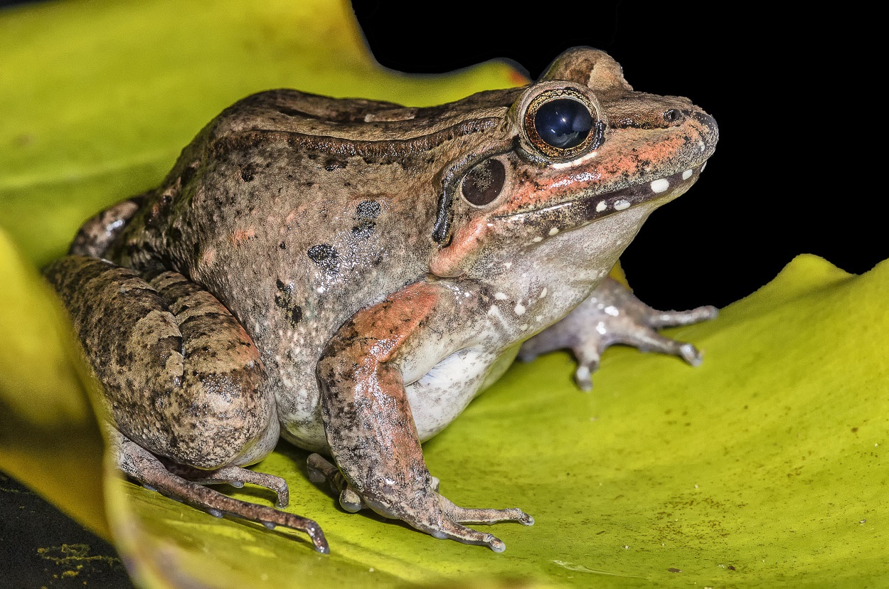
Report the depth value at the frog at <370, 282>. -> ~13.8 centimetres.
